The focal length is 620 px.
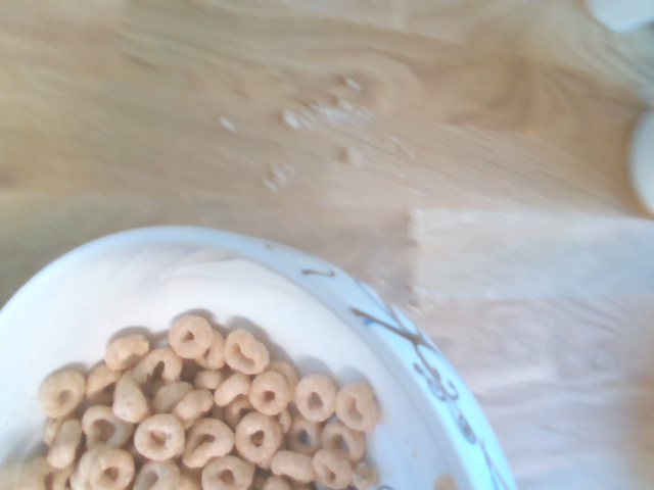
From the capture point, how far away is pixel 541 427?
351 mm

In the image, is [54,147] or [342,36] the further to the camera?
[342,36]

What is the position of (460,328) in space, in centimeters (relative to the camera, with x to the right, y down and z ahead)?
(7.0, 4.8, 33.1)

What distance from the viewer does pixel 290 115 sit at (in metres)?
0.296

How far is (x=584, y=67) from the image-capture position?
40.8 cm

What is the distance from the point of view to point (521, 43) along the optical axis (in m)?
0.382

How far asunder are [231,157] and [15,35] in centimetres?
9.5

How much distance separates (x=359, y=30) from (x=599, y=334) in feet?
0.768

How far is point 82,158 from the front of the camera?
24.6 cm

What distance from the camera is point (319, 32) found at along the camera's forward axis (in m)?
0.310

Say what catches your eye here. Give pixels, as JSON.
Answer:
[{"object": "bowl", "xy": [123, 285]}, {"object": "light-brown cereal rings", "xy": [193, 406]}]

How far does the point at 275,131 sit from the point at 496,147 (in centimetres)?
14.0

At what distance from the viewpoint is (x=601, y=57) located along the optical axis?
41.8 centimetres

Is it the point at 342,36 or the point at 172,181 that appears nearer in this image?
the point at 172,181

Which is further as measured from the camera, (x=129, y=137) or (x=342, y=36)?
(x=342, y=36)

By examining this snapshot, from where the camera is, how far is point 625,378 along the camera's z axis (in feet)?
1.288

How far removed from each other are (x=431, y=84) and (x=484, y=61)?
0.045 metres

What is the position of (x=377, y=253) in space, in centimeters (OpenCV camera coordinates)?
(2.4, 0.7, 31.0)
